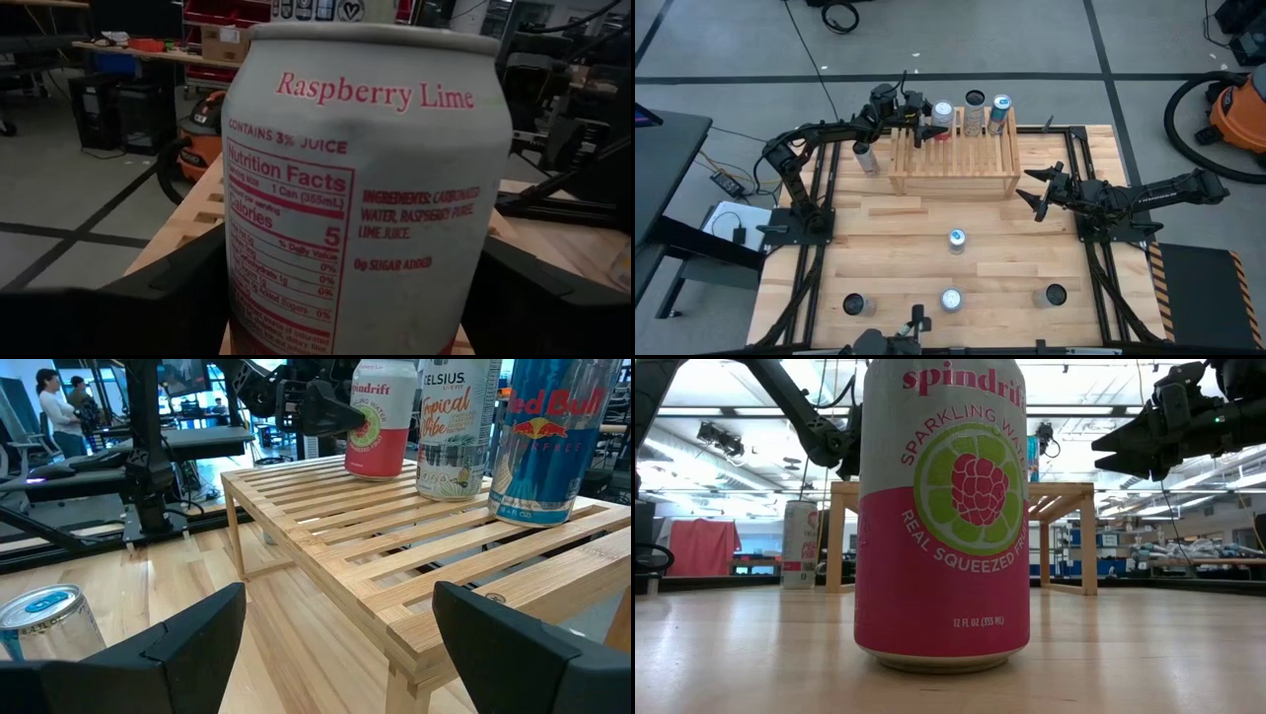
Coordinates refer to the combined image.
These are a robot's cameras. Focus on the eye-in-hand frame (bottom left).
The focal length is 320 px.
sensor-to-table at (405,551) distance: 20 centimeters.
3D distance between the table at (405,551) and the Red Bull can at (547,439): 11 centimeters.
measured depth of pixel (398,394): 31 centimeters.
